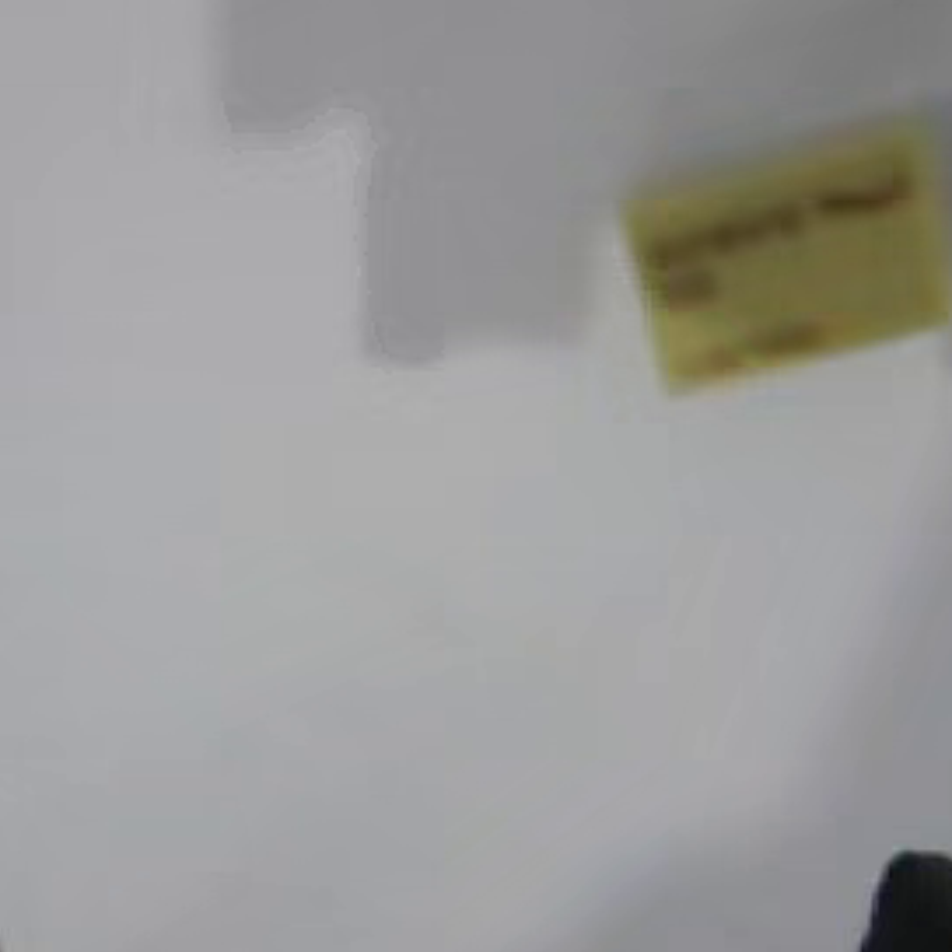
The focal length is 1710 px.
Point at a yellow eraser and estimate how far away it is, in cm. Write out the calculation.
Pixel: (806, 257)
Edge pixels: (645, 293), (944, 218)
Size in pixels = √((944 − 645)² + (293 − 218)²) = 308 px
Physical size ≈ 3.1 cm
Depth = focal length × physical size ÷ size in pixels = 1710 × 3.1 ÷ 308 = 17.2 cm
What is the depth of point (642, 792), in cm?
20.9
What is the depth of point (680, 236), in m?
0.181
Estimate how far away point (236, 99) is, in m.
0.182
